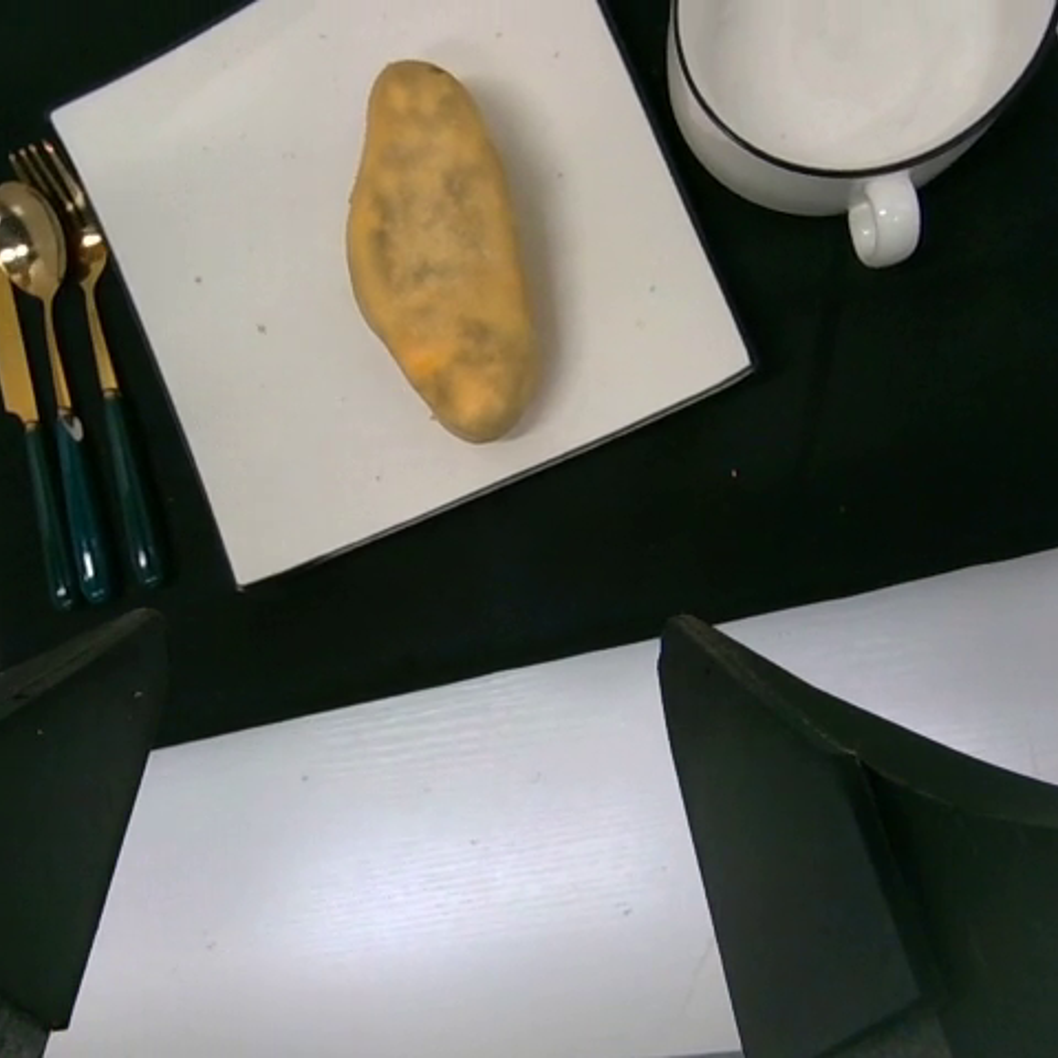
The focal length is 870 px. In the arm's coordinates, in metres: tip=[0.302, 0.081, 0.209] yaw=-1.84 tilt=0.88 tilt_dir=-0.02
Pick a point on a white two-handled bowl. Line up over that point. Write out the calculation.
White two-handled bowl: pixel (823, 109)
Going straight down, the gripper lands at: (568, 560)
Error right in the picture ≈ 0.087 m
Error up in the picture ≈ 0.157 m
Picture right, in the arm's axes = (cos(yaw), sin(yaw)) = (cos(-1.84), sin(-1.84)) = (-0.266, -0.964)
Picture up, in the arm's axes = (-sin(yaw), cos(yaw)) = (0.964, -0.266)
Move = error right × picture right + error up × picture up = 0.087 × (-0.266, -0.964) + 0.157 × (0.964, -0.266) = (0.128, -0.126) m
New position = tip + move = (0.302, 0.081) + (0.128, -0.126) = (0.430, -0.045) m
Length of the move = √(0.128² + (-0.126)²) = 0.180 m
Already lined up (within 0.02 m)? 0.180 ≥ 0.02, so no
